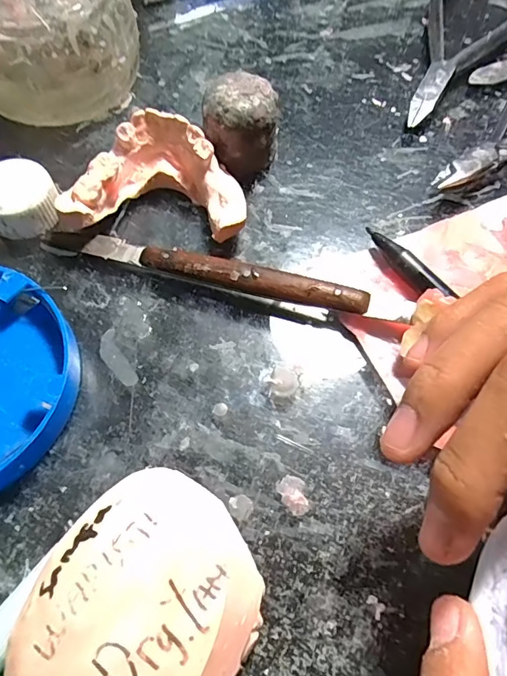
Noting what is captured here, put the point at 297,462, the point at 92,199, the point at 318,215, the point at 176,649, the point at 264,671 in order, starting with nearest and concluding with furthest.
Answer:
the point at 176,649
the point at 264,671
the point at 297,462
the point at 92,199
the point at 318,215

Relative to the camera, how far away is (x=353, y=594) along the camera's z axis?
0.14 m

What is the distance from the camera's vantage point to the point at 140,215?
7.62 inches

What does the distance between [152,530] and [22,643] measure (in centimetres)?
3.8

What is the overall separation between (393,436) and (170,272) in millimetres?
102

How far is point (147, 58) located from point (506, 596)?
26.3 cm

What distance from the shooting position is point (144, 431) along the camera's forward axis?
15.3 centimetres

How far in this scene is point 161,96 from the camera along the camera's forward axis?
0.739 feet

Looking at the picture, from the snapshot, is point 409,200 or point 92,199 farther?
point 409,200

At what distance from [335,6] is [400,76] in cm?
6.2

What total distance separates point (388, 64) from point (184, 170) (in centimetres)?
12.7

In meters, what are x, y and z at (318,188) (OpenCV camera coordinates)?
(0.028, -0.064, 0.203)

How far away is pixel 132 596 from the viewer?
4.27 inches

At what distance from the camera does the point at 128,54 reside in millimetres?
205

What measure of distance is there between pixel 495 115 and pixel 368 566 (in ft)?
0.68

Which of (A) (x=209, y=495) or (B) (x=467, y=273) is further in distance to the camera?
(B) (x=467, y=273)

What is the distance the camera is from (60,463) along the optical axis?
5.86 inches

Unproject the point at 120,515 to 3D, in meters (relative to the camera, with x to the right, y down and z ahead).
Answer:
(-0.034, 0.045, 0.120)

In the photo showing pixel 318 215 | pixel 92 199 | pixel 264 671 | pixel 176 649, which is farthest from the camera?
pixel 318 215

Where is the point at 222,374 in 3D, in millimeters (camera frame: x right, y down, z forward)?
(-11, 13, 165)

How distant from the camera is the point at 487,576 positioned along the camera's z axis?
0.369ft

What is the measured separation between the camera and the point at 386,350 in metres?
0.17

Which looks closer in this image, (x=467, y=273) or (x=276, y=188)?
(x=467, y=273)
